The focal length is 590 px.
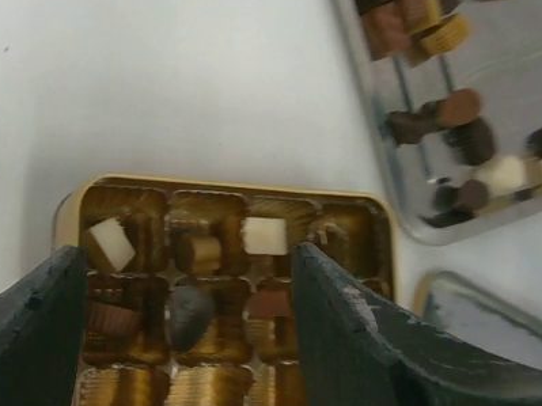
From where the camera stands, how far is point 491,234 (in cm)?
45.6

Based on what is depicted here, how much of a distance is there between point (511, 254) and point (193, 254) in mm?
271

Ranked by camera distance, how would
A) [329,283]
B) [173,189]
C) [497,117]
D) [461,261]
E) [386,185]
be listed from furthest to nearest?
[497,117], [461,261], [386,185], [173,189], [329,283]

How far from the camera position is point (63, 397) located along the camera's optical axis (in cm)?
11.4

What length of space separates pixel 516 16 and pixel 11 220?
1.395 feet

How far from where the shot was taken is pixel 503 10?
0.495 metres

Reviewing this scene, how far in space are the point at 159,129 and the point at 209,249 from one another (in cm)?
8.2

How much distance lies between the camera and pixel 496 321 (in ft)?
1.454

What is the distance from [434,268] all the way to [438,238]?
0.85 inches

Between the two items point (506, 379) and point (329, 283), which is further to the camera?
point (329, 283)

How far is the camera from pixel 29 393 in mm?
91

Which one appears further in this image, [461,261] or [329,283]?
[461,261]

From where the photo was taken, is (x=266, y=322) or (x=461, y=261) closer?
(x=266, y=322)

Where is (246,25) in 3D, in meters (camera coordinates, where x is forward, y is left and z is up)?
(0.378, 0.017, 0.115)

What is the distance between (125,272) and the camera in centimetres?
28.6

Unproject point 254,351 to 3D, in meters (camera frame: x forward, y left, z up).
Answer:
(0.320, 0.010, -0.080)

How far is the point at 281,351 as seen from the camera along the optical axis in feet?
1.105

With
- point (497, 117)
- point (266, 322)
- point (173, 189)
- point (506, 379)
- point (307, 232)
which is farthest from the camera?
point (497, 117)

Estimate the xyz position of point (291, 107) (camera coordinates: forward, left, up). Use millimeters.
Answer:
(386, -12, 62)

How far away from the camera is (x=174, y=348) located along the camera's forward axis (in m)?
0.294

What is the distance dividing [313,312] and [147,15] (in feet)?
0.897

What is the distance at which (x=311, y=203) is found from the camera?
1.069 feet

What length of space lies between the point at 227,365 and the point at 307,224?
90 mm
